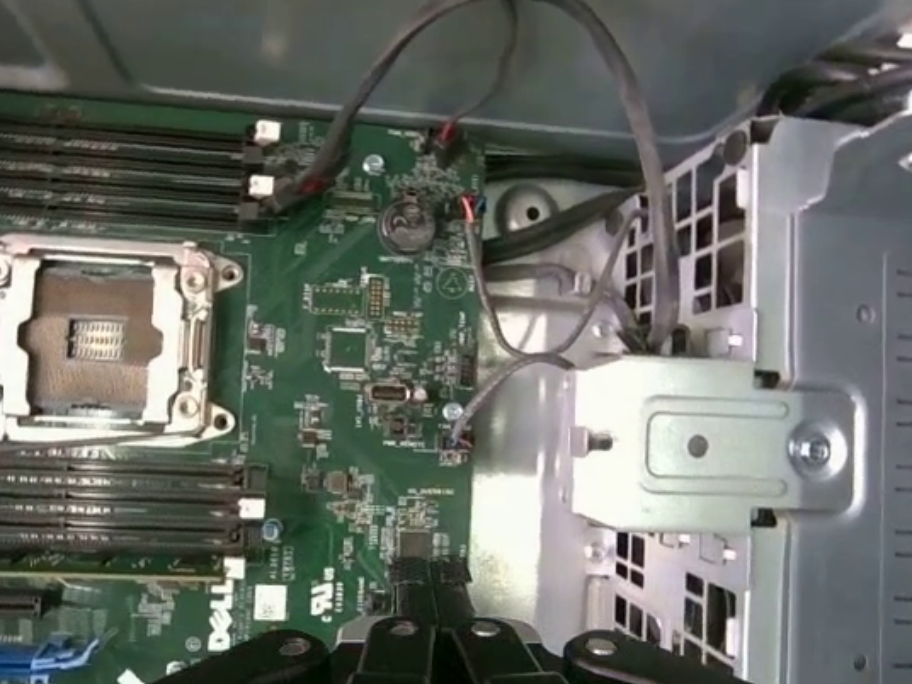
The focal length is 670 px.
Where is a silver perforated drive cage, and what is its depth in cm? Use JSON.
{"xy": [773, 404], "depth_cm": 19.2}
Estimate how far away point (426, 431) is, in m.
0.260
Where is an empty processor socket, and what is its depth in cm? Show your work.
Location: (84, 337)
Opposite edges: (88, 439), (98, 240)
Size in the image = sqrt((98 - 88)^2 + (439 - 240)^2) = 199 px
Physical size: about 7.3 cm
Distance from the camera = focal length * physical size / size in the image = 670 * 7.3 / 199 = 24.6 cm
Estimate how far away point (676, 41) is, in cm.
20.3
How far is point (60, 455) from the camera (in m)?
0.243
